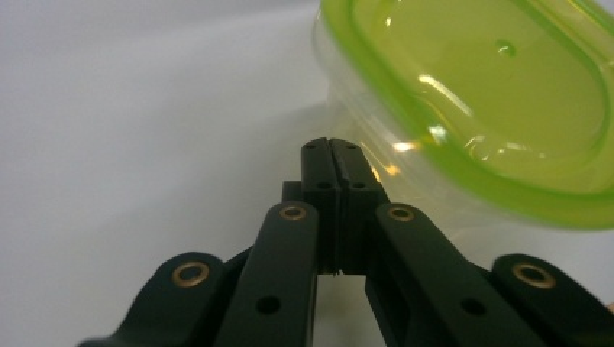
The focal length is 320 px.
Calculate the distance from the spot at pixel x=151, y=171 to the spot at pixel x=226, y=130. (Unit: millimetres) 33 mm
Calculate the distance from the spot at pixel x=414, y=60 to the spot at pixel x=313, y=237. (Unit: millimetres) 131 mm
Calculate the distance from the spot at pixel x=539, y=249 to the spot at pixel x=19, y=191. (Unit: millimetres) 199 mm
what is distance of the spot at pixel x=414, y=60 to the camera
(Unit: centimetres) 16.2 cm
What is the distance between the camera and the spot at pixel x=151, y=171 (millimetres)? 119 mm
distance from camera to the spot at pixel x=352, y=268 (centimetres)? 8.3 cm
